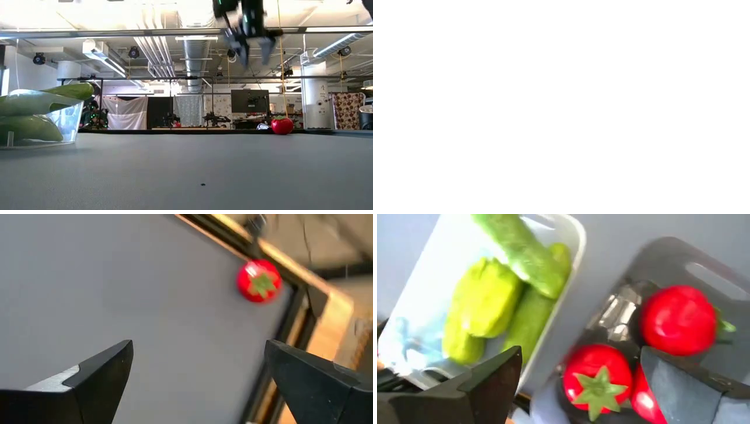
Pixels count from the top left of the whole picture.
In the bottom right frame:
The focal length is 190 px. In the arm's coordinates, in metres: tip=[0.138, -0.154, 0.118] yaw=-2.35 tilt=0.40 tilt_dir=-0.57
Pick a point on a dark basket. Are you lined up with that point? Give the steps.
Dark basket: at (703, 267)
Where the gripper would land: (582, 340)
Gap right in the picture ~ 0.146 m
Gap up in the picture ~ 0.089 m
Picture right, in the arm's axes = (cos(yaw), sin(yaw)) = (cos(-2.35), sin(-2.35)) = (-0.703, -0.711)
Picture up, in the arm's axes = (-sin(yaw), cos(yaw)) = (0.711, -0.703)
Move = gap right * picture right + gap up * picture up = 0.146 * (-0.703, -0.711) + 0.089 * (0.711, -0.703) = (-0.039, -0.166) m
Goal = tip + move = (0.138, -0.154) + (-0.039, -0.166) = (0.099, -0.320) m
Distance to move = sqrt((-0.039)**2 + (-0.166)**2) = 0.171 m
Lined up (within 0.02 m)? 0.171 >= 0.02, so no
